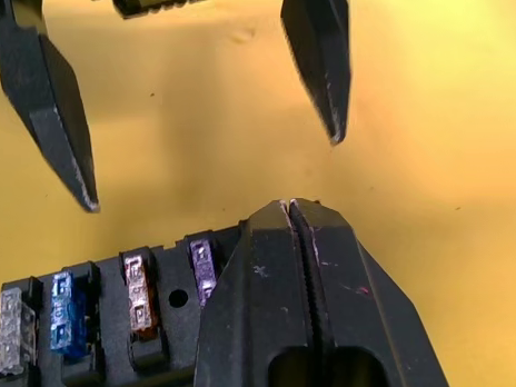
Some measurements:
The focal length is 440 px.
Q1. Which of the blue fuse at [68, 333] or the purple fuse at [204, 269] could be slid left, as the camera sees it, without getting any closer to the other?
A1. the blue fuse

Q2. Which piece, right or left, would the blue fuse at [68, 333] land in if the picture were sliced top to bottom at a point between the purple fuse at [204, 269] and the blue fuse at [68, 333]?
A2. left

